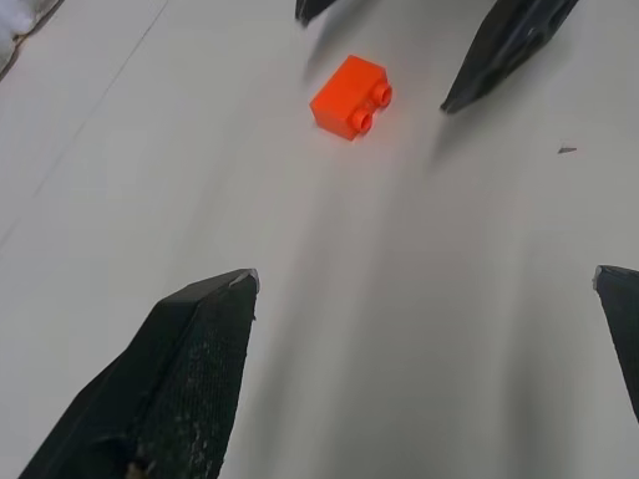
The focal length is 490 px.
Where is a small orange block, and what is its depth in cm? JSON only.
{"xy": [358, 88], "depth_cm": 20.3}
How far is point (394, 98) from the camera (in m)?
0.215
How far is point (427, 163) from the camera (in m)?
0.198
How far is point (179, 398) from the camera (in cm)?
6.7
